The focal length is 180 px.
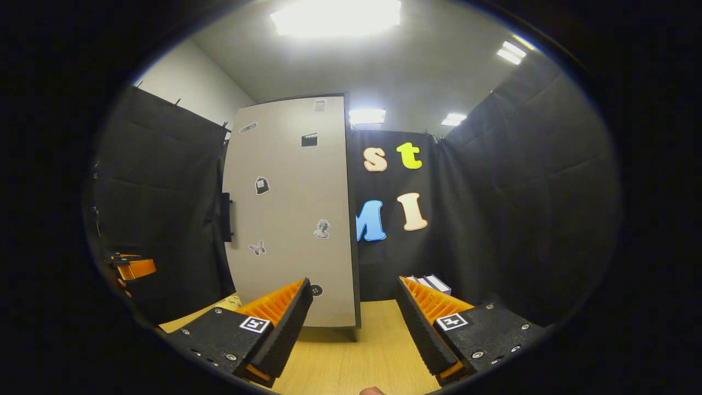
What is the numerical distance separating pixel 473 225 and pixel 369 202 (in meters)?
0.66

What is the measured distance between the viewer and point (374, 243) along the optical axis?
101.4 cm

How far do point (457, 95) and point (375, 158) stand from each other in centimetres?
210.8

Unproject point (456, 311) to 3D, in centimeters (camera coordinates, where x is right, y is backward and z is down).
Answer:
(6.6, -7.4, 7.9)

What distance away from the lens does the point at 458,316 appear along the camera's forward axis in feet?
0.20

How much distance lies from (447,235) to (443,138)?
810 mm

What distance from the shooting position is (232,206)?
41.0 cm

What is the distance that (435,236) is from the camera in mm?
992

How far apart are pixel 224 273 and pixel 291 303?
3.537 feet

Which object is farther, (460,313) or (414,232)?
(414,232)

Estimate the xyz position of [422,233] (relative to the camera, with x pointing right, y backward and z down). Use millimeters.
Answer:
(439, -1007, 228)

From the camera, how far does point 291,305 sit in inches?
3.79

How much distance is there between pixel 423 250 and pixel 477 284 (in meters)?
0.43

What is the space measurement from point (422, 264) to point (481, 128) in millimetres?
970

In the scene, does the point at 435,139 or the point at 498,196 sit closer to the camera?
the point at 498,196

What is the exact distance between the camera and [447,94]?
1.82 meters

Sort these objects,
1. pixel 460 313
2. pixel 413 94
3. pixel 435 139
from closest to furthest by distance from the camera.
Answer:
pixel 460 313
pixel 435 139
pixel 413 94

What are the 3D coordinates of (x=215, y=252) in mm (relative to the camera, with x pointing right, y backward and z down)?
(-813, -766, 346)

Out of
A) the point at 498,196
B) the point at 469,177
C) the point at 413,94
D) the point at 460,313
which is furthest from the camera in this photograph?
the point at 413,94

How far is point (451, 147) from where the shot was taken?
103.7 cm

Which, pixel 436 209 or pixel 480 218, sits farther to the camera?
pixel 436 209

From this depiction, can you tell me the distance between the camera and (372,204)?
1.09 meters

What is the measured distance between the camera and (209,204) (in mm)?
813
